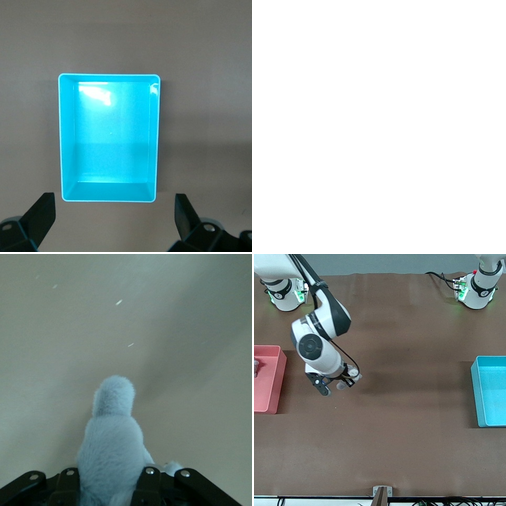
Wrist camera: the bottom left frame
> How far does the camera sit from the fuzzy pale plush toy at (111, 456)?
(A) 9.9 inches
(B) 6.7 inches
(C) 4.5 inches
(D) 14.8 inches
C
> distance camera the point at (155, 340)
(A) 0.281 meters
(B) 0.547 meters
A
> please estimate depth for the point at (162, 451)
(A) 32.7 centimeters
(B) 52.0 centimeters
A
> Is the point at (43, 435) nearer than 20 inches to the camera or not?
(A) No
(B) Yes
B
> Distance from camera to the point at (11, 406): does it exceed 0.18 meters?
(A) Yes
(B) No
A
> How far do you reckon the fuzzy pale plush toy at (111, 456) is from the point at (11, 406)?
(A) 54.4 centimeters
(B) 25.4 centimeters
B
